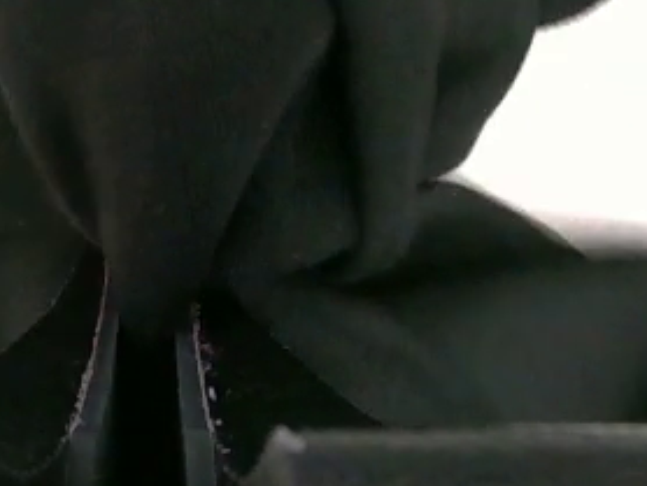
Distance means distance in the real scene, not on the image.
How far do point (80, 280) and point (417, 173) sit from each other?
6.1 cm

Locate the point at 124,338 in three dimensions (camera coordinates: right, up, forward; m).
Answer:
(-0.024, -0.011, 0.109)

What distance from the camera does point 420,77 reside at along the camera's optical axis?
0.142 meters

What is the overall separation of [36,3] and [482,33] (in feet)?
0.231

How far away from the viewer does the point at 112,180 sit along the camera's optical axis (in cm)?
11.4

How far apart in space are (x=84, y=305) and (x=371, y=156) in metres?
0.054

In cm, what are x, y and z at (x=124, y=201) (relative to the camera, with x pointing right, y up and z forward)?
(-2.5, 0.5, 11.4)

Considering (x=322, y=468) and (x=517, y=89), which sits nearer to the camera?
(x=322, y=468)

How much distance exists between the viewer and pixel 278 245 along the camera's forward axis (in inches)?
5.39

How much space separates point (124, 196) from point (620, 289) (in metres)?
0.098

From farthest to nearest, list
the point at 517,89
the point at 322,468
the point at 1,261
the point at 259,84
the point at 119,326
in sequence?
the point at 517,89
the point at 1,261
the point at 259,84
the point at 119,326
the point at 322,468

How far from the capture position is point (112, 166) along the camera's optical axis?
115 millimetres

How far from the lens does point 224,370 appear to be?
92 mm

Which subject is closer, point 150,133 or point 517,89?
point 150,133

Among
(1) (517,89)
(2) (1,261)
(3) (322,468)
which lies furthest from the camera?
(1) (517,89)

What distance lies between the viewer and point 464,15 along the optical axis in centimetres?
14.5

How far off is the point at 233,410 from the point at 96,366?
0.017m

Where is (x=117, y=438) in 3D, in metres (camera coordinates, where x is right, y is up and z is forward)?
(-0.021, -0.019, 0.091)

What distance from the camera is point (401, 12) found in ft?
0.446

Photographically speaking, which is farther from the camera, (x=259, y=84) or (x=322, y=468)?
(x=259, y=84)

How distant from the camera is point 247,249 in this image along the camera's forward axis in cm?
13.2

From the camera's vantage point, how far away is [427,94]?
0.478 feet

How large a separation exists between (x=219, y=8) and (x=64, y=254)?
5.0 centimetres
